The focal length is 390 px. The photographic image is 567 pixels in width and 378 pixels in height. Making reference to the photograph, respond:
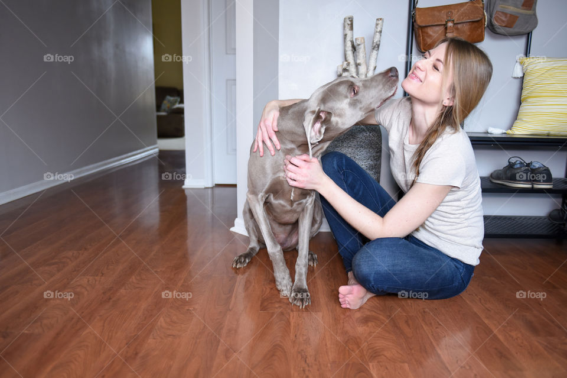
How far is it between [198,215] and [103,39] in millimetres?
3228

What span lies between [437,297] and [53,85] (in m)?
3.93

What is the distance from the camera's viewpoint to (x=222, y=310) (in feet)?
5.19

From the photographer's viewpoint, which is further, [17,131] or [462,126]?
[17,131]

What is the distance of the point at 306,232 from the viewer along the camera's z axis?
6.03 ft

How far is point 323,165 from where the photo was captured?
1808 millimetres

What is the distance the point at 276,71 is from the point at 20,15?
242 centimetres

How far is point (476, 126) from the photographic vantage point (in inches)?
107

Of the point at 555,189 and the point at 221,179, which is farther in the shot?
the point at 221,179

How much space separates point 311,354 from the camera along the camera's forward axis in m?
1.31

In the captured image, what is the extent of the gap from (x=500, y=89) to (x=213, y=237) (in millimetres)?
2182

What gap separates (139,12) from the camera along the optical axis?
243 inches

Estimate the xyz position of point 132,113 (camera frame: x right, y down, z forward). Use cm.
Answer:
(-227, -113, 591)

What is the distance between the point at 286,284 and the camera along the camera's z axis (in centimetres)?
173

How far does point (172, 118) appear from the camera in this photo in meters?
8.34

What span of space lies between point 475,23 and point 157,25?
8664 mm

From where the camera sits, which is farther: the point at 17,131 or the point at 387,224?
the point at 17,131

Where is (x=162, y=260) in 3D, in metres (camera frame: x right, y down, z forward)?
(-0.65, 0.38, 2.11)

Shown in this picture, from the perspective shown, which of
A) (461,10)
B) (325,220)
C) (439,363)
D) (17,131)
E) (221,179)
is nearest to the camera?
(439,363)

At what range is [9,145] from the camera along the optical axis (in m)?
3.24

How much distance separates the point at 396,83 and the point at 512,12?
147cm

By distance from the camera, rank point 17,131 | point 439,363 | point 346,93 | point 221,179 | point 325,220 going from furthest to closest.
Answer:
point 221,179
point 17,131
point 325,220
point 346,93
point 439,363

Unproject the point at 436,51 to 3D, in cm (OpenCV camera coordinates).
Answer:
(58, -52, 148)
